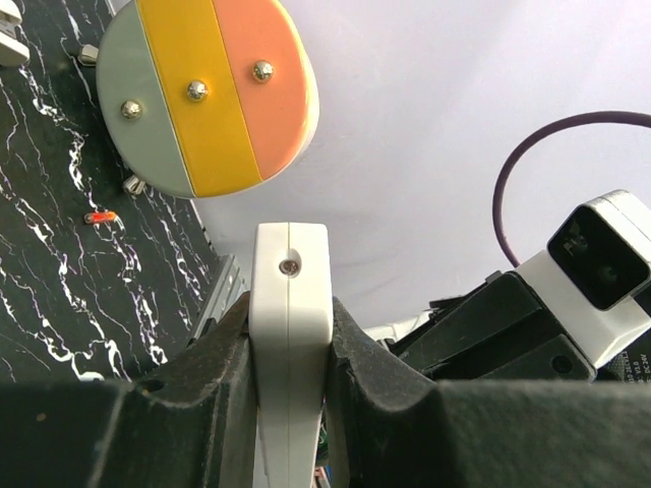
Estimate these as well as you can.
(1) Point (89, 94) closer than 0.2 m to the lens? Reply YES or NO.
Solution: NO
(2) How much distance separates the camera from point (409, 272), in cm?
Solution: about 86.9 cm
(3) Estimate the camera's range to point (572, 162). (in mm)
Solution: about 754 mm
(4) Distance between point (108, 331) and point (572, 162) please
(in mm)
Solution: about 743 mm
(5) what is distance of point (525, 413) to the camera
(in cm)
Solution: about 3.4 cm
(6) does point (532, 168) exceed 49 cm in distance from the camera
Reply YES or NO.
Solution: YES
